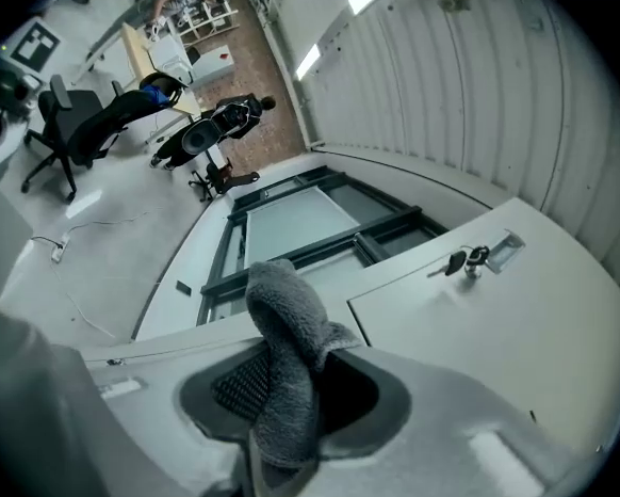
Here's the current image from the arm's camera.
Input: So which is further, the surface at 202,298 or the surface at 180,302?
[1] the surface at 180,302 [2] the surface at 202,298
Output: 2
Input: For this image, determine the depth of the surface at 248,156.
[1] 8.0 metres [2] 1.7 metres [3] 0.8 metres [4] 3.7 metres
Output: 4
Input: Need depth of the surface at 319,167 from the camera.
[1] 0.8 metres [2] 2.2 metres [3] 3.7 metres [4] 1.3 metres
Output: 3
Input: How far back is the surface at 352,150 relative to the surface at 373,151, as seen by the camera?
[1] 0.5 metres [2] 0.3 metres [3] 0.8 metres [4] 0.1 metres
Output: 1
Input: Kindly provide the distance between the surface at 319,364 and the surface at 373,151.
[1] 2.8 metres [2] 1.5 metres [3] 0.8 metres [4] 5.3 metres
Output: 1
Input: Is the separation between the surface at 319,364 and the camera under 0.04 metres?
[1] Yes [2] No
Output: 2
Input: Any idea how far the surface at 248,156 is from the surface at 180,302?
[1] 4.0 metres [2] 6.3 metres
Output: 1
